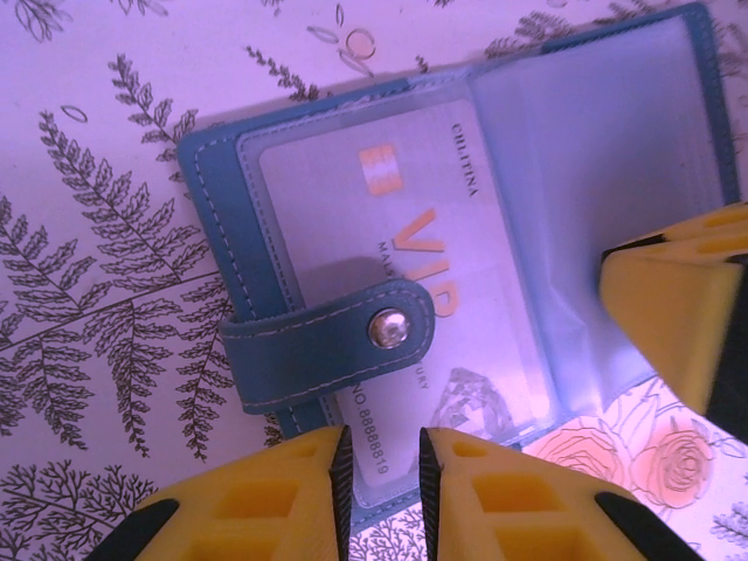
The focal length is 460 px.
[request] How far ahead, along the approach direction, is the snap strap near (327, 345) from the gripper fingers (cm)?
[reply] 1.4 cm
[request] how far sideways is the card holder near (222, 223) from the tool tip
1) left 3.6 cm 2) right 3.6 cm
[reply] 1
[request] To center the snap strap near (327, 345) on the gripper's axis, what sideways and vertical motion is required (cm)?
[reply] left 1.3 cm; up 1.6 cm
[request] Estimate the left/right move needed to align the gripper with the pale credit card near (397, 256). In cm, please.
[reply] right 0.3 cm
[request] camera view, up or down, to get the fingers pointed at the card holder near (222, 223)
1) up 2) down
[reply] 1
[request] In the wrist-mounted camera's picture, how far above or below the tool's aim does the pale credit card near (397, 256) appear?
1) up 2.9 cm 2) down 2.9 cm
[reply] 1
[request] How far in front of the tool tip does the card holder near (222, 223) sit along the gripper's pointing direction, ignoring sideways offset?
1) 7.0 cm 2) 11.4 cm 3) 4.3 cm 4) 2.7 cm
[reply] 4
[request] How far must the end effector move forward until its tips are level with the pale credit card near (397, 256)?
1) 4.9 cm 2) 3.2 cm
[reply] 2
